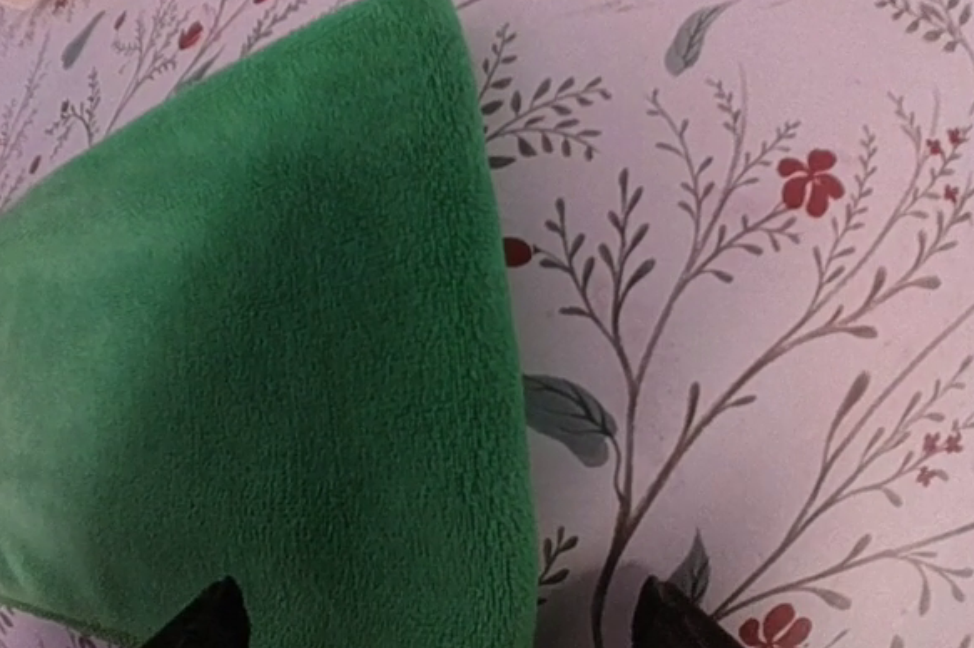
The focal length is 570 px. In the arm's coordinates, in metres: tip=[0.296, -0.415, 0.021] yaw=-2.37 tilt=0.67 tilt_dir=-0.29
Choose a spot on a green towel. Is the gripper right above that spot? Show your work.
Green towel: at (223, 356)
Where the gripper would land: (441, 615)
Error right in the image ≈ -0.051 m
Error up in the image ≈ 0.048 m
Image right, in the arm's axes = (cos(yaw), sin(yaw)) = (cos(-2.37), sin(-2.37)) = (-0.717, -0.697)
Image up, in the arm's axes = (-sin(yaw), cos(yaw)) = (0.697, -0.717)
Move = error right × image right + error up × image up = -0.051 × (-0.717, -0.697) + 0.048 × (0.697, -0.717) = (0.070, 0.001) m
Goal = tip + move = (0.296, -0.415) + (0.070, 0.001) = (0.366, -0.414) m
Distance to move = √(0.070² + 0.001²) = 0.070 m
Lined up (within 0.02 m)? 0.070 ≥ 0.02, so no
